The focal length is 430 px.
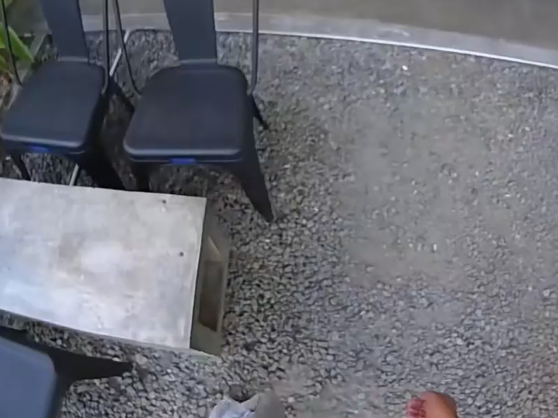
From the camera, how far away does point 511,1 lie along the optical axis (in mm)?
1706

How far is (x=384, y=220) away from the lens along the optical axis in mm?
1569

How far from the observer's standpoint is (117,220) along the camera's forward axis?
1.086 m

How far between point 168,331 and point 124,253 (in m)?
0.230

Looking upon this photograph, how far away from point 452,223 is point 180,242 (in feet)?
3.310

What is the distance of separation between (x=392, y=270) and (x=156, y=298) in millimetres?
844

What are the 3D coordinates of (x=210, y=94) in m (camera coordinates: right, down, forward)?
(-0.215, -0.351, 1.294)

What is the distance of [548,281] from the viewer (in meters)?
1.414

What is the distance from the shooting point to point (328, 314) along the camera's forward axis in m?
1.451

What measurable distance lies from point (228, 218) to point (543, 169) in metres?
1.309

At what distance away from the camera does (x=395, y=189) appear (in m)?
1.611

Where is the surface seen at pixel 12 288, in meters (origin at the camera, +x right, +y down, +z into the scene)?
(-0.764, 0.248, 1.056)

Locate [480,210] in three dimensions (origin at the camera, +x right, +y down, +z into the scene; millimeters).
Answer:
(771, 18, 1539)

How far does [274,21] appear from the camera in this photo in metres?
1.874

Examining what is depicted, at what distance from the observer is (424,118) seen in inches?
66.75

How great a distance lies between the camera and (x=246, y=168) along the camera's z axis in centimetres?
133.8
